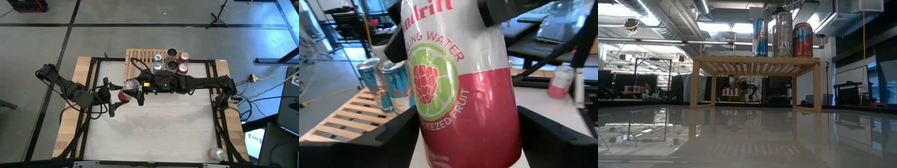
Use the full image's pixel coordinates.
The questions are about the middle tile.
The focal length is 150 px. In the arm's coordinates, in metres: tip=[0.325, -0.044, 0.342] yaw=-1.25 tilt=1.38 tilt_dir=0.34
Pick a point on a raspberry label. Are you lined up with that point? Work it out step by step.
Raspberry label: at (425, 84)
Going straight down, the gripper lands at: (463, 112)
Offset right in the image ≈ -0.020 m
Offset up in the image ≈ -0.016 m (as if seen from straight overhead; perspective puts the point's pixel above the landing spot)
Image right, in the arm's axes = (cos(yaw), sin(yaw)) = (cos(-1.25), sin(-1.25)) = (0.315, -0.949)
Image up, in the arm's axes = (-sin(yaw), cos(yaw)) = (0.949, 0.315)
Move = offset right × image right + offset up × image up = -0.020 × (0.315, -0.949) + (-0.016) × (0.949, 0.315) = (-0.021, 0.014) m
Goal = tip + move = (0.325, -0.044) + (-0.021, 0.014) = (0.304, -0.030) m
Length of the move = √((-0.021)² + 0.014²) = 0.025 m
Lined up (within 0.02 m)? 0.025 ≥ 0.02, so no
